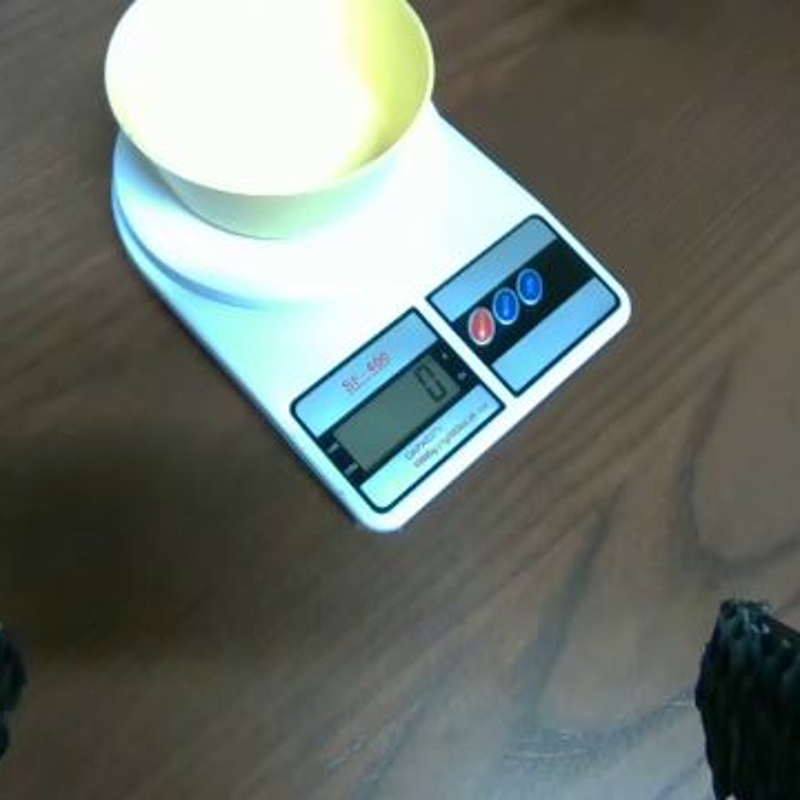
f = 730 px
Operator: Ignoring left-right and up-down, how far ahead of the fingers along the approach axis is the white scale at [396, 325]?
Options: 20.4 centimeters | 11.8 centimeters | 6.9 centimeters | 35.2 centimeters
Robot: 20.4 centimeters
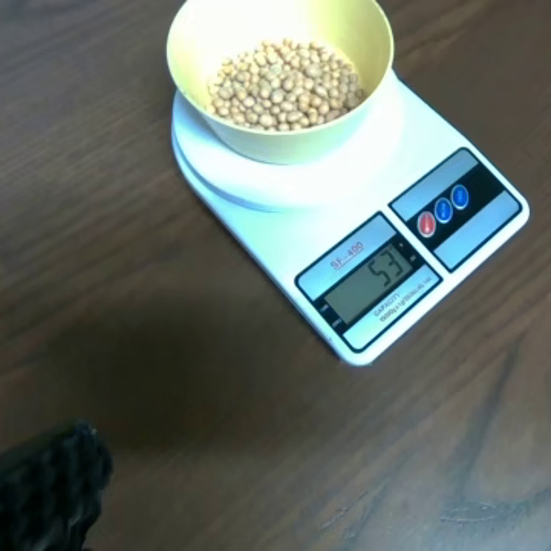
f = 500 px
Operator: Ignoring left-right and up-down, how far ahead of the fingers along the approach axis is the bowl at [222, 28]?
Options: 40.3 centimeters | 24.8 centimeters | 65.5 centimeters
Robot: 24.8 centimeters
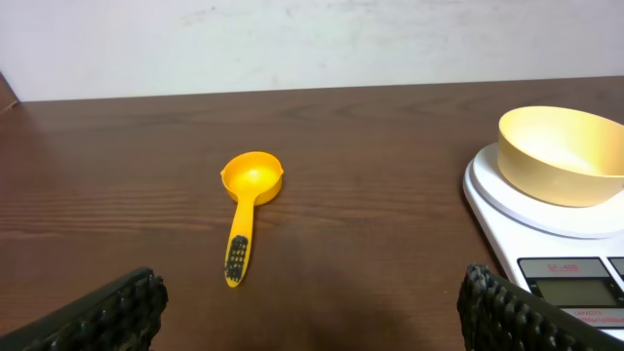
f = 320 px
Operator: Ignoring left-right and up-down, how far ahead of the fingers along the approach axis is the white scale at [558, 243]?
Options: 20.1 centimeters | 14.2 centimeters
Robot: 14.2 centimeters
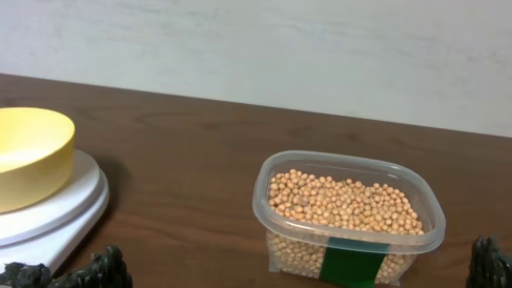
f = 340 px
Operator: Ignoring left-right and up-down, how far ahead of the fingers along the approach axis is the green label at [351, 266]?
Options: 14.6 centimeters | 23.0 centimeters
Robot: 14.6 centimeters
